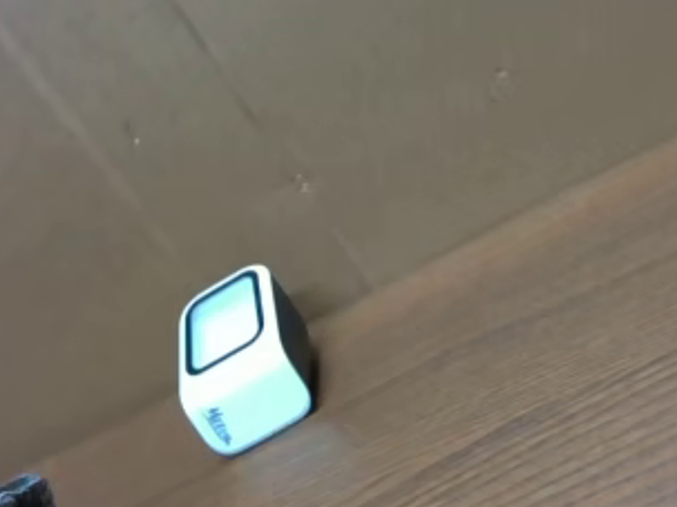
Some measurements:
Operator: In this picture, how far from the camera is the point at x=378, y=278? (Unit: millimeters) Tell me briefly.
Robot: In this image, the depth of the point at x=378, y=278 is roughly 674mm.
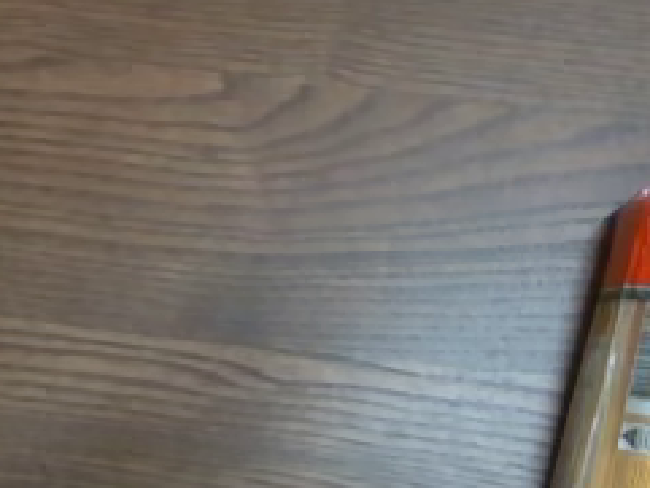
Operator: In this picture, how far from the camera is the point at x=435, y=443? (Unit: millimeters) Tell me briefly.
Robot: In this image, the depth of the point at x=435, y=443 is roughly 364mm.
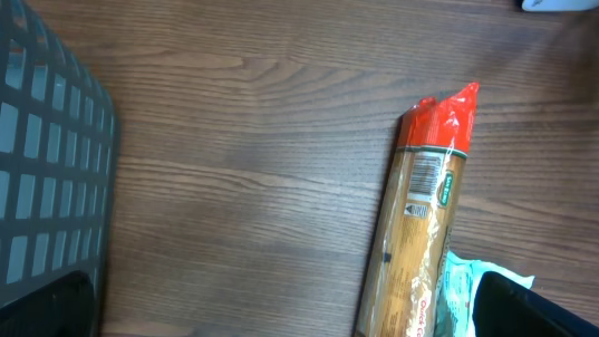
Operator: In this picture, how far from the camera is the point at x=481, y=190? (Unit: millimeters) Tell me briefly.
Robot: In this image, the depth of the point at x=481, y=190 is roughly 382mm.
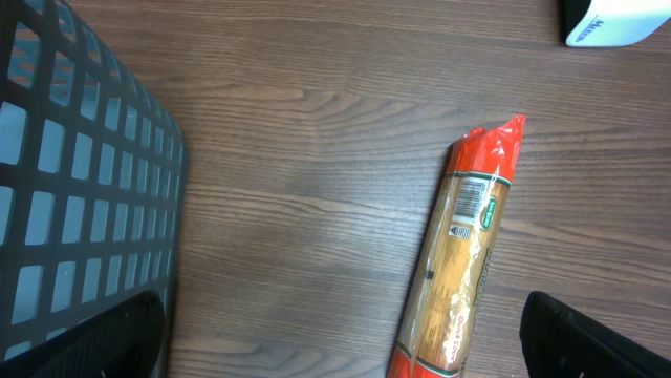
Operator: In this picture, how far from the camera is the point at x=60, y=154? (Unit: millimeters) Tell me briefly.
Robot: In this image, the depth of the point at x=60, y=154 is roughly 174mm.
